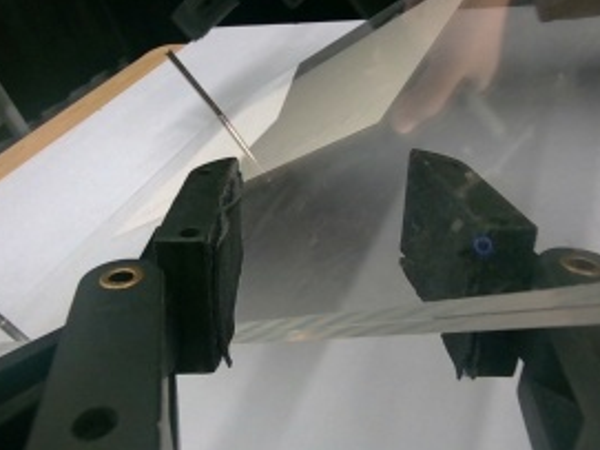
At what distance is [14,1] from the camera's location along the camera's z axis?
2.066 metres

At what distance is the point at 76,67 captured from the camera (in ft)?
7.969

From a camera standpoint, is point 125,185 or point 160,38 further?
point 160,38

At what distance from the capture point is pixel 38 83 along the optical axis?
7.445 ft

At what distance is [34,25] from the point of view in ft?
7.146

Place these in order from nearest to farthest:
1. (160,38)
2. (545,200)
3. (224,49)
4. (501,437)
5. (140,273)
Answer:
(140,273) < (501,437) < (545,200) < (224,49) < (160,38)

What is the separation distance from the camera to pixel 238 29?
59.4 cm

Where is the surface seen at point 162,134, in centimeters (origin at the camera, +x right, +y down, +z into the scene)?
(-11.9, -7.9, 41.5)

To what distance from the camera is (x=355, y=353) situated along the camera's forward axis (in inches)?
8.23

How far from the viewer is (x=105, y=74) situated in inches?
101.78

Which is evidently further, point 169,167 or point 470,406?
point 169,167

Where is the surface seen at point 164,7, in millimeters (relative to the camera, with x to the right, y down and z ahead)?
(-373, -599, 1314)

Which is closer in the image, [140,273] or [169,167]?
[140,273]

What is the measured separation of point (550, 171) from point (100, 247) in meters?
0.276

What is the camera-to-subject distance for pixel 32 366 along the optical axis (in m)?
0.073

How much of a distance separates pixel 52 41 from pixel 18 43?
6.60 inches

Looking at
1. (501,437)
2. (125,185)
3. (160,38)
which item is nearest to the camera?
(501,437)

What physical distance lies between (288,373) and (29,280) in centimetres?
18.8

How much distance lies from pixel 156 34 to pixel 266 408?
140.2 cm

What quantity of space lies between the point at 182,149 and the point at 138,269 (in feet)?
1.022

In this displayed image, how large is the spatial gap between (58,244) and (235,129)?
16.0 centimetres

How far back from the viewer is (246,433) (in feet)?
0.627

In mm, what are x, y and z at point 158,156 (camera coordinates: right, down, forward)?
(-114, -55, 386)
